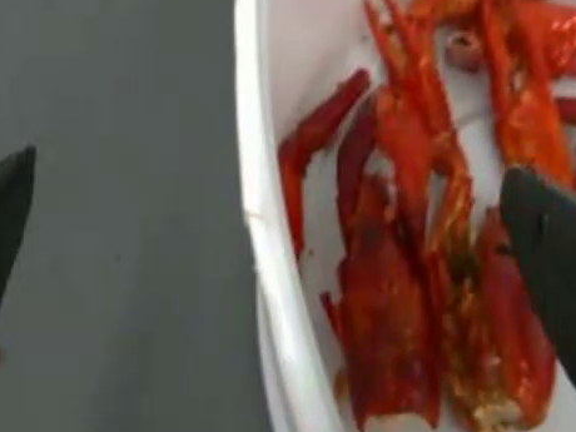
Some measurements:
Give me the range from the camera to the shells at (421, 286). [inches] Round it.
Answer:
6 in
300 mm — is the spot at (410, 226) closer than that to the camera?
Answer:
yes
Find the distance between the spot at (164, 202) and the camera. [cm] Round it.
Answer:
20 cm
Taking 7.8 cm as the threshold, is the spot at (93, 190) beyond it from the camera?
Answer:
yes
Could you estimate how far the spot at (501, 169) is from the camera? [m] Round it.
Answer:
0.20 m
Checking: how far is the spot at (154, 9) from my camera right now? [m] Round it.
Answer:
0.22 m
